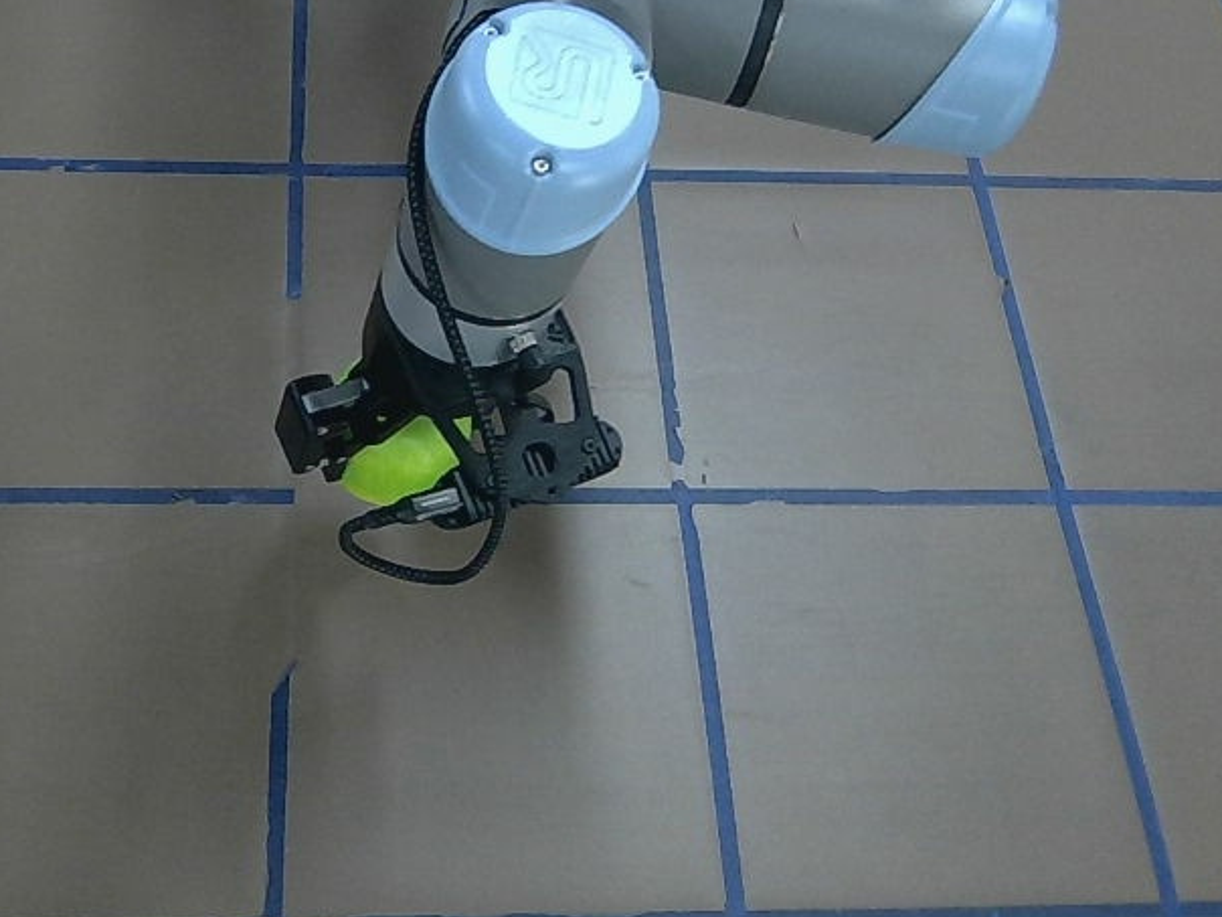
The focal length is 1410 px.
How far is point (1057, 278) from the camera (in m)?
0.951
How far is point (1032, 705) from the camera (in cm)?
80.8
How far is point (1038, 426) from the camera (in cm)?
89.9
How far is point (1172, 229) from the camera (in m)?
0.984
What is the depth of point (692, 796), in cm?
77.6
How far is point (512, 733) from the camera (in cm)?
78.6
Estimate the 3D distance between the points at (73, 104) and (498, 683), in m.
0.490
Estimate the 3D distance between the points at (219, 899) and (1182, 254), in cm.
75.8
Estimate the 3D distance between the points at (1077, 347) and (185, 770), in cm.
62.6
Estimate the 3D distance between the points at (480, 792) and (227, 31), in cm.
55.6
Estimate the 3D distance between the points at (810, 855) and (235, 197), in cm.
53.3
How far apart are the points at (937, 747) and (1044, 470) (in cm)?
19.4
